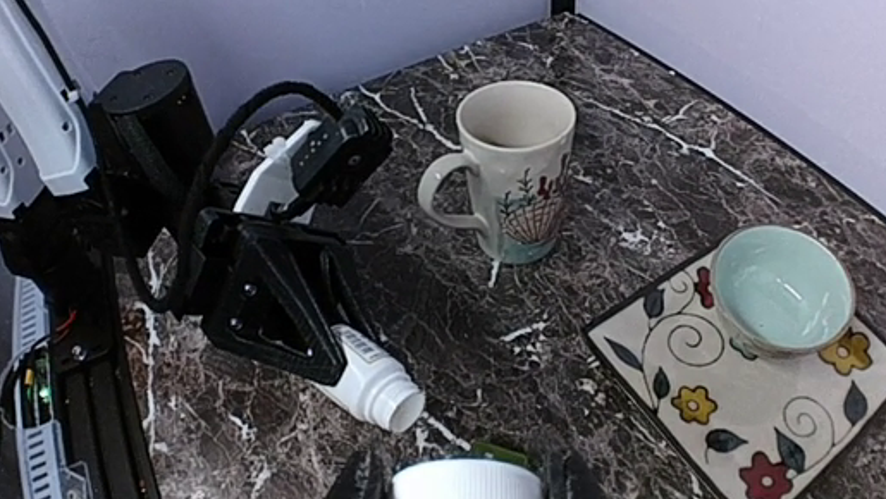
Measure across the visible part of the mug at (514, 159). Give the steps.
Physical size ≈ 13.4 cm
Edges: (476, 234), (551, 88)
Apparent size = √((551 - 476)² + (234 - 88)²) = 164 px
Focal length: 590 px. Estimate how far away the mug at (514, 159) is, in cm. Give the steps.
Distance from the camera = focal length × physical size / apparent size = 590 × 13.4 / 164 = 48.2 cm
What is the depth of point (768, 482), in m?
0.333
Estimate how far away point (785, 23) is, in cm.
57.6
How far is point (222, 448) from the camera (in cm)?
39.3
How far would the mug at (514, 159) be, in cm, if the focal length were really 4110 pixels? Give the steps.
Distance from the camera = focal length × physical size / apparent size = 4110 × 13.4 / 164 = 335.8 cm
